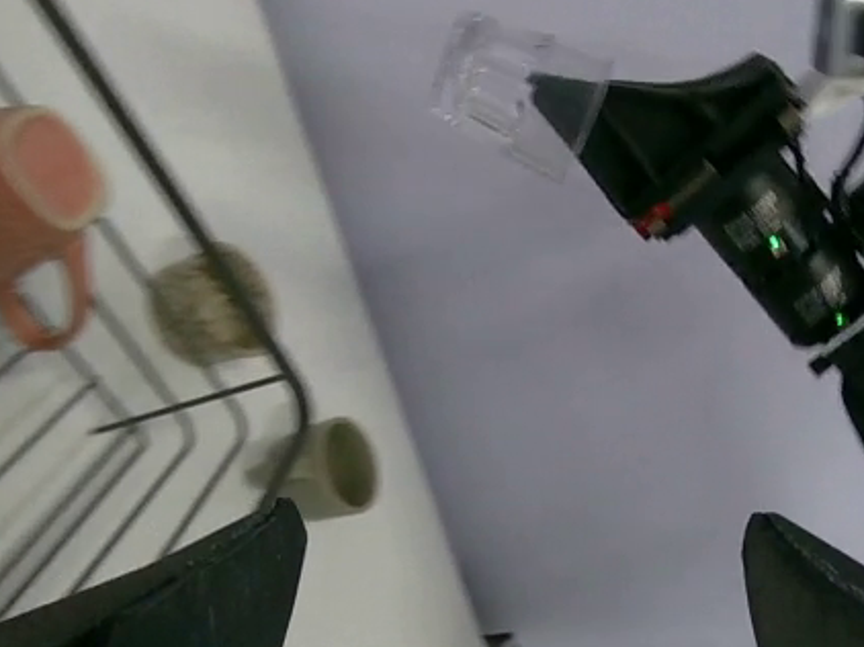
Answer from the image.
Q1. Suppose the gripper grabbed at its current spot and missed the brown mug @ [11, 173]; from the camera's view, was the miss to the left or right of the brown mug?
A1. right

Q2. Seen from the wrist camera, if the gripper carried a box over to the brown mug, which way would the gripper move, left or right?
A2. left

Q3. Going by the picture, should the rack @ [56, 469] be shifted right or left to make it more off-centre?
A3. left

